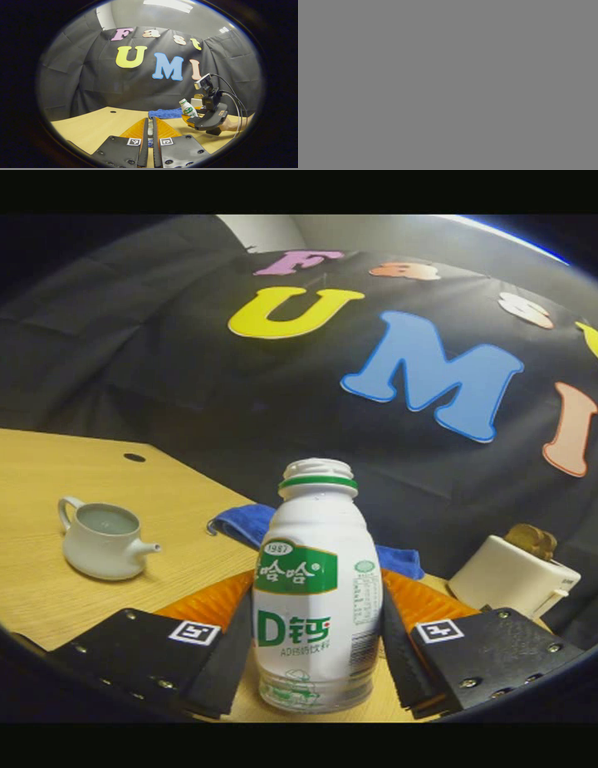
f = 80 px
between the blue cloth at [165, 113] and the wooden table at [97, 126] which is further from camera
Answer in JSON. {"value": "blue cloth"}
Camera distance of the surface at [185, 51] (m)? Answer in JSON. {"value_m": 0.812}
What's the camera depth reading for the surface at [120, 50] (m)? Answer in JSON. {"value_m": 0.729}
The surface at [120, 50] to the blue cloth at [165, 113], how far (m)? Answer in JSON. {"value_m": 0.888}
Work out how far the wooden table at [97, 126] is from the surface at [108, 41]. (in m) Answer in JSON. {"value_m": 1.073}
